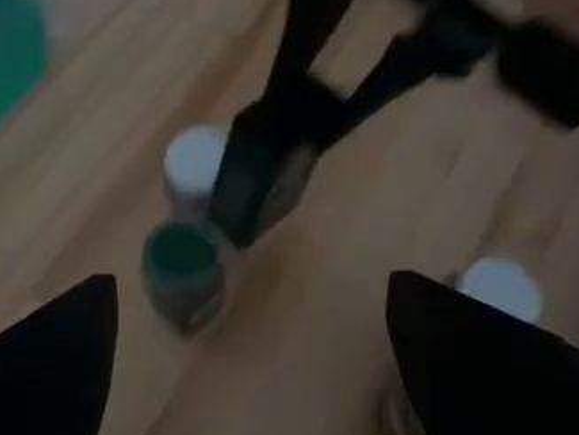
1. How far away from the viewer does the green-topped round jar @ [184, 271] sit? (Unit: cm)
33.9cm
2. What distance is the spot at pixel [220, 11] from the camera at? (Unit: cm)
56.4cm
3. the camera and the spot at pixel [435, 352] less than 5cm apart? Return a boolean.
false
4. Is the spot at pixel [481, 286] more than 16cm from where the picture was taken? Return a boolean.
true
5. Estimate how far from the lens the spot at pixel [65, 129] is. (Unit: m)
0.491m
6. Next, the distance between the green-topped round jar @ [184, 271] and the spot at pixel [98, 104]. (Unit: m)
0.242m
